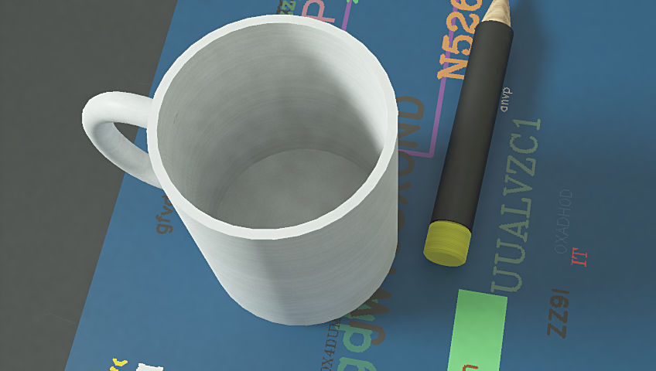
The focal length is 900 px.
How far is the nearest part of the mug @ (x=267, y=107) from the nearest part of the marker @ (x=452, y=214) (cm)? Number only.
1.1

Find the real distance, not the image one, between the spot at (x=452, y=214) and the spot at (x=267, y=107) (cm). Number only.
7.9

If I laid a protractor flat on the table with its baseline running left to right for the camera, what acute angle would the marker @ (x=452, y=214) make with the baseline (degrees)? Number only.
75

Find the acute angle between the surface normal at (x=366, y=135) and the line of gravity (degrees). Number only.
90

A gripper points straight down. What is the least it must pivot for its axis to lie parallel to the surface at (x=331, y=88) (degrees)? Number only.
0

